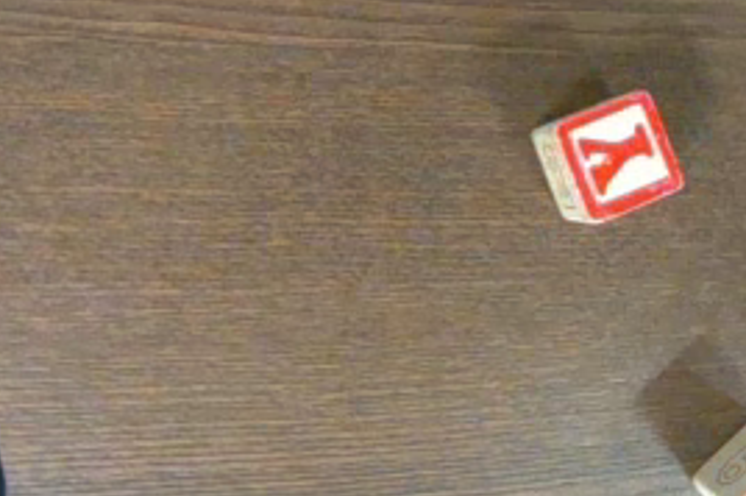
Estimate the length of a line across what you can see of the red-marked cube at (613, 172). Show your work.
Actual span ≈ 3.0 cm
Opposite edges: (589, 110), (628, 212)
Apparent span = √((628 − 589)² + (212 − 110)²) = 109 px
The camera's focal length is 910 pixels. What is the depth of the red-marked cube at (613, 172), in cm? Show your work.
Distance from the camera = focal length × actual span / apparent span = 910 × 3.0 / 109 = 25.0 cm
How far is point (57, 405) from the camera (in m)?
0.262
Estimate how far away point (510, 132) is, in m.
0.282
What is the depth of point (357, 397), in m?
0.271
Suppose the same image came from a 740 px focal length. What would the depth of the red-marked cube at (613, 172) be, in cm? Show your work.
Distance from the camera = focal length × actual span / apparent span = 740 × 3.0 / 109 = 20.4 cm
